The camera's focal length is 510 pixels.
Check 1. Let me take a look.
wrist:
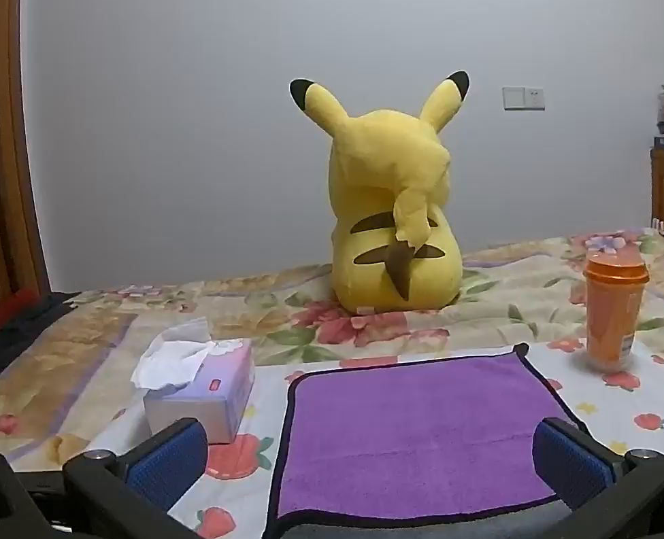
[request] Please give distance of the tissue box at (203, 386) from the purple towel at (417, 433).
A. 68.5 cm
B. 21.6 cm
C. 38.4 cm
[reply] B
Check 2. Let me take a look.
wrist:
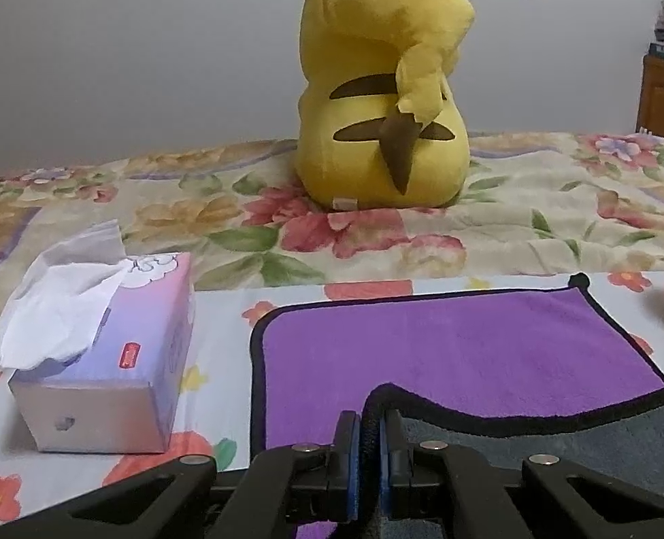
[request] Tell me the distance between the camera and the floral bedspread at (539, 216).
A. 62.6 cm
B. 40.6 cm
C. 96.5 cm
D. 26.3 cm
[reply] A
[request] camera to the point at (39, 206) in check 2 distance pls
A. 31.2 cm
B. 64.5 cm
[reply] B
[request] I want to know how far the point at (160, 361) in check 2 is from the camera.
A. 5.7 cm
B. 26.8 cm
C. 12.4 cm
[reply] B
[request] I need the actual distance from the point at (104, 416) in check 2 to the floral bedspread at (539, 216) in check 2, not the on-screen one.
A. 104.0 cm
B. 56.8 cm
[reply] B
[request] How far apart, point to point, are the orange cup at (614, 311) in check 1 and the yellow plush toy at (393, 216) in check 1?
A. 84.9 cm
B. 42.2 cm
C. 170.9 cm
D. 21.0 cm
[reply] B
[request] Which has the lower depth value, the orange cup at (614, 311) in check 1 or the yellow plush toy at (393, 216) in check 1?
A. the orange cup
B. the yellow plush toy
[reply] A
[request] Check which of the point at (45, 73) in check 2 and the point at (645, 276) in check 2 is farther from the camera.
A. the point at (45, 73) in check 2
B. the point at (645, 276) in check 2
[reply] A
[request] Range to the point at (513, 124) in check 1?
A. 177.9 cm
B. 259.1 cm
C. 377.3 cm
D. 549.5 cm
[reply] A
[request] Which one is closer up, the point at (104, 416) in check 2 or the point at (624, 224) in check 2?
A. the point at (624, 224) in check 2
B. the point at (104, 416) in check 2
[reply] B
